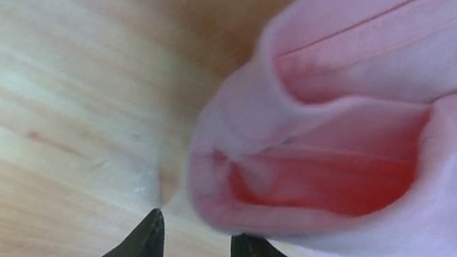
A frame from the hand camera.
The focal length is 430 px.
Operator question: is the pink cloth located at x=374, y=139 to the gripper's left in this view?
no

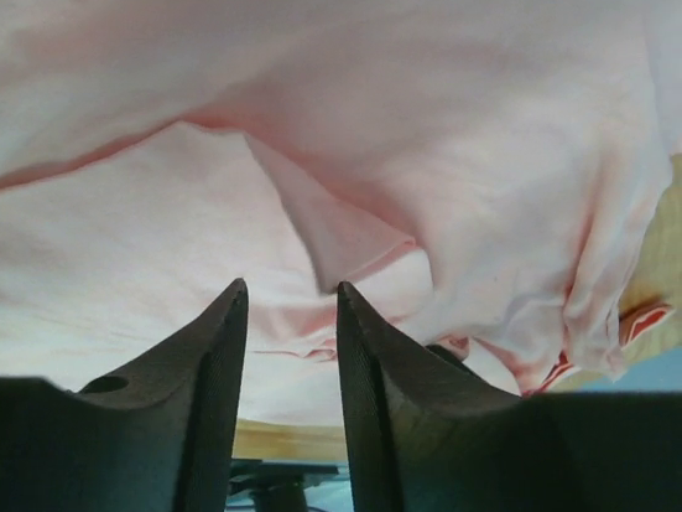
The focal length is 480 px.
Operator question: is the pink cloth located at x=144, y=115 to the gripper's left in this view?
yes

